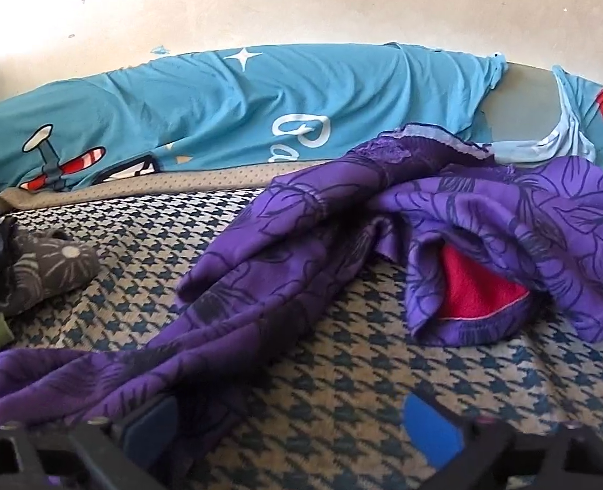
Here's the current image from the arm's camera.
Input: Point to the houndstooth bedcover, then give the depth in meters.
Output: (336, 418), 0.204 m
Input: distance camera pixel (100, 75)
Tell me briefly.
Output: The camera is 0.500 m from pixel (100, 75).
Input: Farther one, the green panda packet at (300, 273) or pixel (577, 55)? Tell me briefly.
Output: This photo doesn't show any green panda packet.
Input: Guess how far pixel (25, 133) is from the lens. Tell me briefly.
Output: Looks like 0.505 m.
